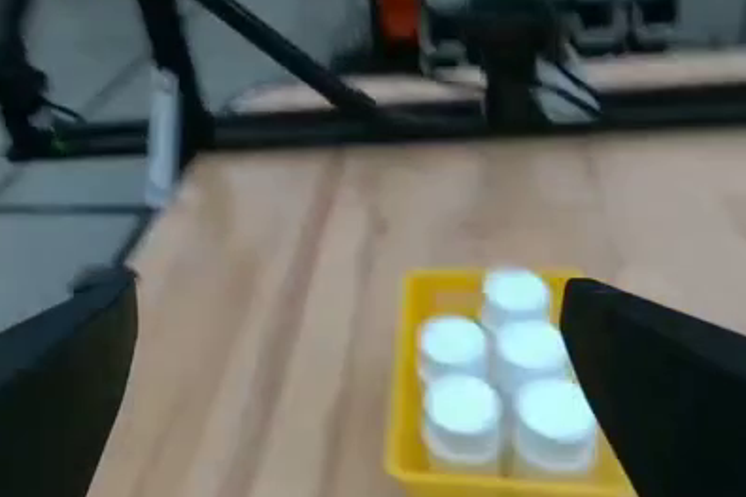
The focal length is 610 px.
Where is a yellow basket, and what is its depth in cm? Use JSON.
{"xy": [442, 291], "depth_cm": 40.6}
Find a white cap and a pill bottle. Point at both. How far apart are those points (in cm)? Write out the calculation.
White cap: pixel (450, 335), depth: about 34.0 cm
Pill bottle: pixel (531, 346), depth: about 32.5 cm
Gap in the image plane: about 3.9 cm
Depth gap = 34.0 - 32.5 = 1.5 cm
Total distance = sqrt(gap in the image plane^2 + depth gap^2) = sqrt(3.9^2 + 1.5^2) = 4.2 cm
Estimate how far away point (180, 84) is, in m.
0.692
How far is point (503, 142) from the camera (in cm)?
63.8
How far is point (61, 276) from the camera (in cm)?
195.1
